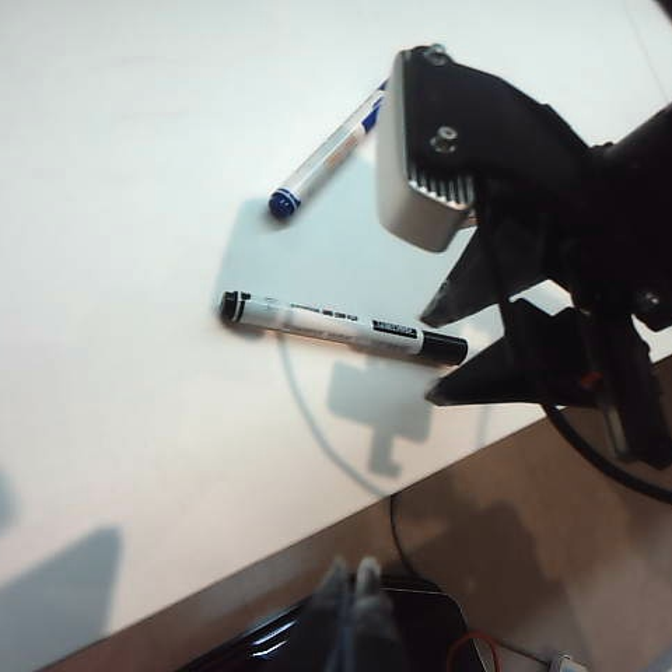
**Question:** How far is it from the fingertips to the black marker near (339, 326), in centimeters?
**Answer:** approximately 25.8cm

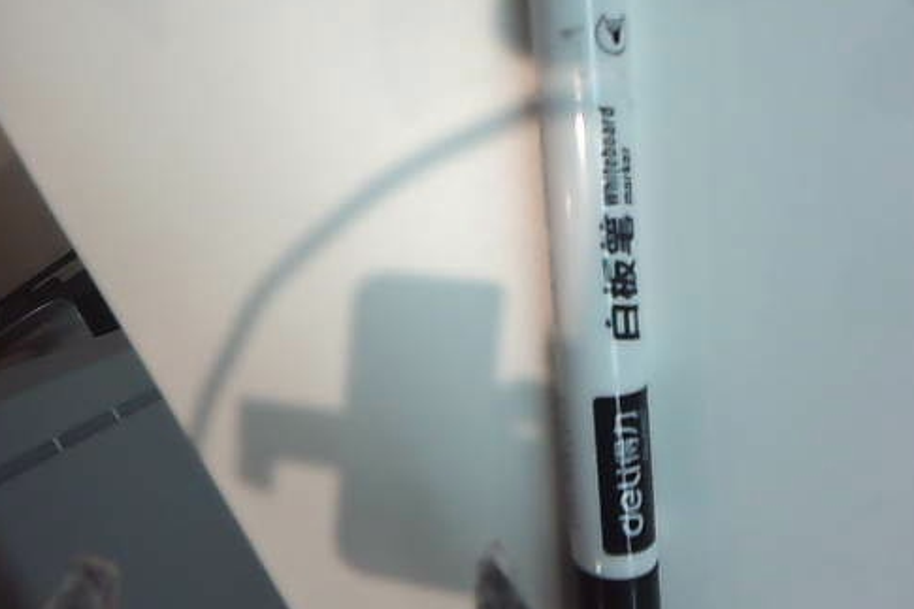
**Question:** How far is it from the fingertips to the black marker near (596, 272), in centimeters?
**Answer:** approximately 7.0cm

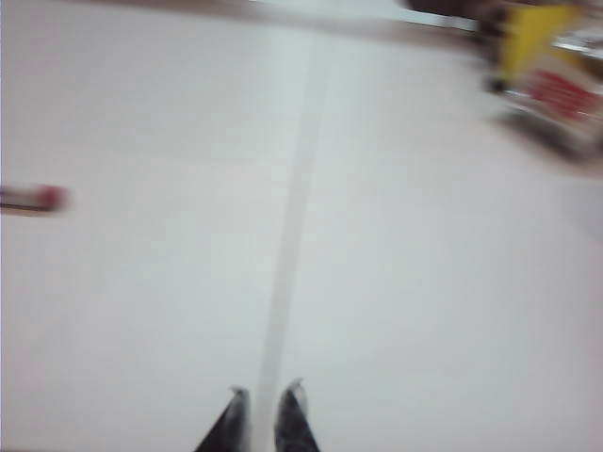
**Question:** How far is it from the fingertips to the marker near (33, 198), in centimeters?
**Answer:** approximately 25.1cm

